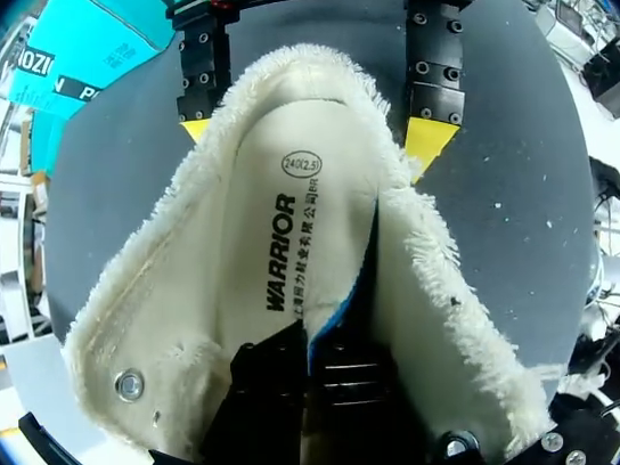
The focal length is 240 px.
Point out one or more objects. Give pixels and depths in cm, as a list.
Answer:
- white printed insole (280, 241): 9.5 cm

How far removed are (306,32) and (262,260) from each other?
0.500ft

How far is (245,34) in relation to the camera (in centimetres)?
13.4

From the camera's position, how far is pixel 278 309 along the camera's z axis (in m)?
0.094

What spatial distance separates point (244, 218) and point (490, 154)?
5.15 inches

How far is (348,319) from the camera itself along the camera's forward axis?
89 mm

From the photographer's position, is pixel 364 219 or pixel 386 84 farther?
pixel 386 84

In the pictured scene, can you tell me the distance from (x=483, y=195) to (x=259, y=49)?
16.9 centimetres

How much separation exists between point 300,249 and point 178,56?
0.210 metres

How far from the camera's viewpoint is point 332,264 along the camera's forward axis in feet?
0.302

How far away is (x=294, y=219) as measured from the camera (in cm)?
9.5

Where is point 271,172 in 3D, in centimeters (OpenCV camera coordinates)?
(-1.6, -2.5, 9.6)

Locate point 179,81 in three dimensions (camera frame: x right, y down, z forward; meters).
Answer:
(-0.106, -0.123, 0.146)

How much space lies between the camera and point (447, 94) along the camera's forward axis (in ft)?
0.224

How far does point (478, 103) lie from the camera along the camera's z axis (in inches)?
3.96

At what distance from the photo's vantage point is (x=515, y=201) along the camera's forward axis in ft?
0.315
